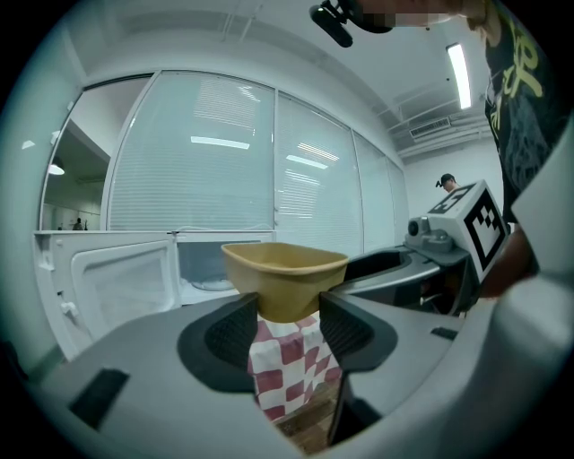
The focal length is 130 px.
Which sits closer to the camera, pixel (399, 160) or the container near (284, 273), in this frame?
the container near (284, 273)
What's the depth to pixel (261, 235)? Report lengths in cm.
46.3 centimetres
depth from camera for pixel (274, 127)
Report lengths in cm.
93.3 centimetres
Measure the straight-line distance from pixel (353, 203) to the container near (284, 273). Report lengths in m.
1.516 metres
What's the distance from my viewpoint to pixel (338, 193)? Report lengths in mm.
1259 millimetres
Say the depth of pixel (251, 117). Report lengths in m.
0.840 metres
